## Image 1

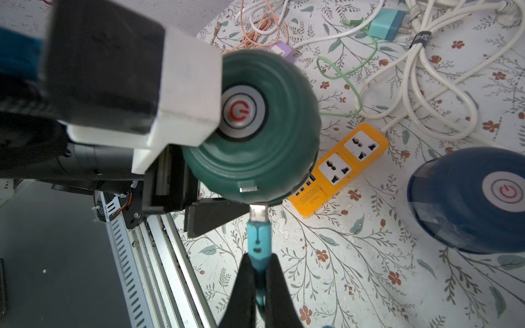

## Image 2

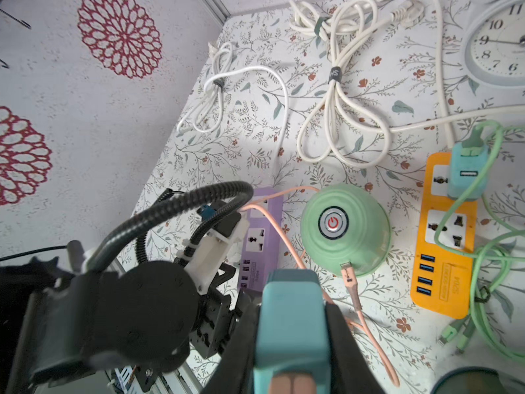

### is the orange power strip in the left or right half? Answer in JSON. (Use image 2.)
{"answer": "right"}

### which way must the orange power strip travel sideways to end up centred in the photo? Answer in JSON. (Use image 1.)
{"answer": "left"}

